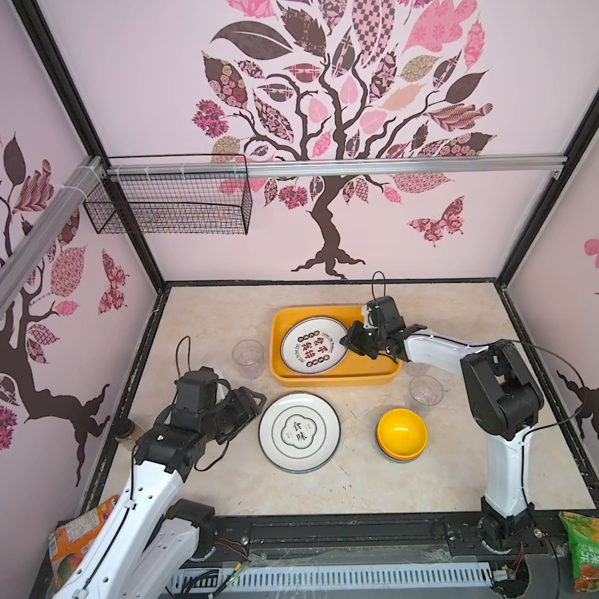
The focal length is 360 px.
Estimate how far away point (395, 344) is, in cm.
76.3
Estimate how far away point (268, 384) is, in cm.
99.6
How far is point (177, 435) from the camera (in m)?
0.548
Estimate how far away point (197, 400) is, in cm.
58.2
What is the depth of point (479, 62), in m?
0.777
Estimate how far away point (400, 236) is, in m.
1.158
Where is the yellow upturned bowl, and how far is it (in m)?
(402, 435), 0.873 m
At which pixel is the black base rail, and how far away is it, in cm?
(452, 537), 75.4 cm
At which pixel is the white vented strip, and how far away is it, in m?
(172, 579), 0.721 m
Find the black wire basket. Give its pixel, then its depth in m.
(119, 204), 0.988 m
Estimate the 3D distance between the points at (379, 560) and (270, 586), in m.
0.222
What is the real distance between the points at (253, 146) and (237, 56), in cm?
19.2
